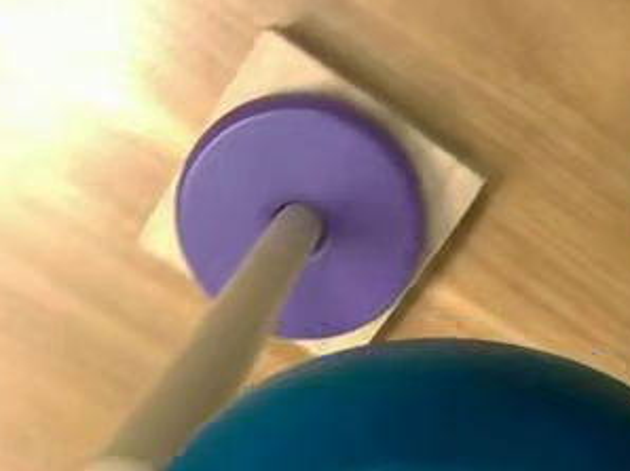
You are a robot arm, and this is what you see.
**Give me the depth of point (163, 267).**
0.307m

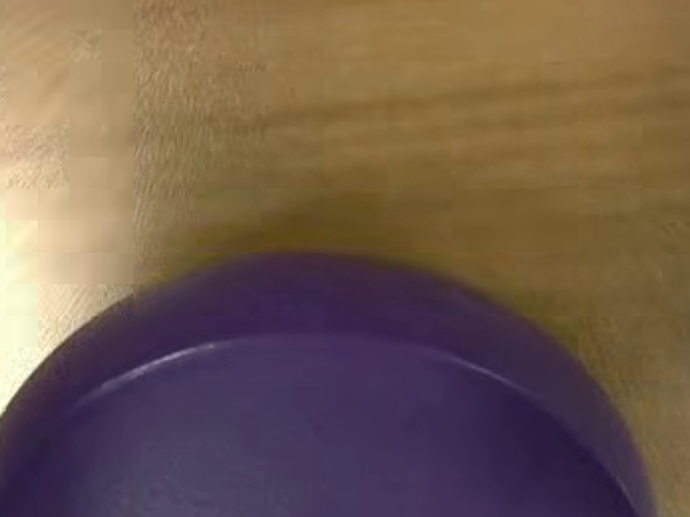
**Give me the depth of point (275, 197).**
0.102m

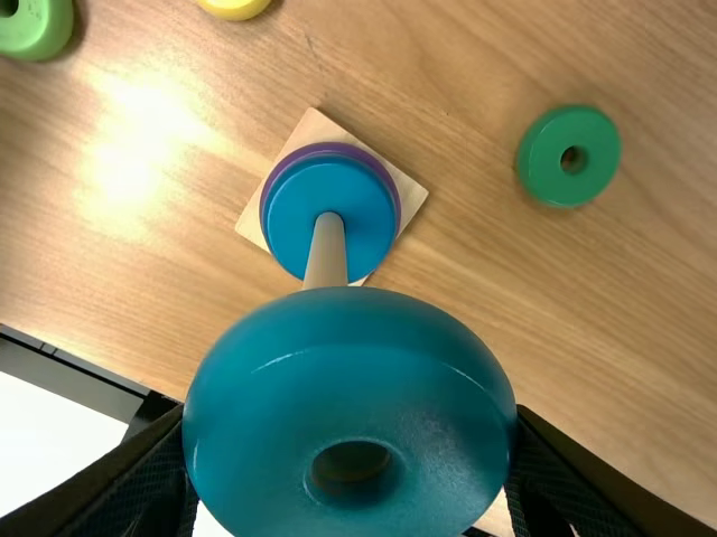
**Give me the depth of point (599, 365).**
0.319m

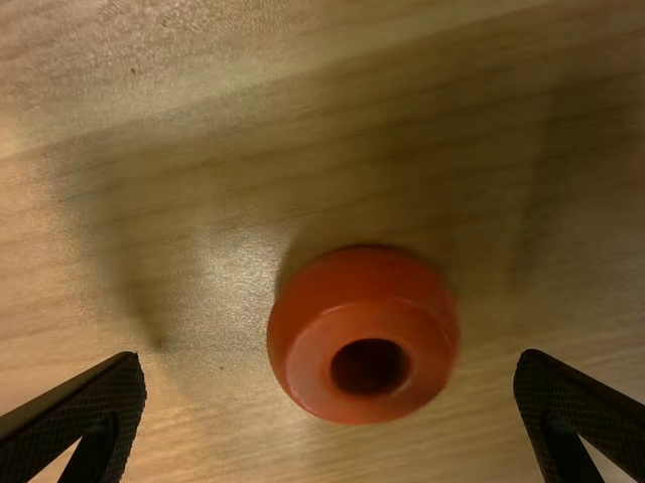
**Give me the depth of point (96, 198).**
0.083m

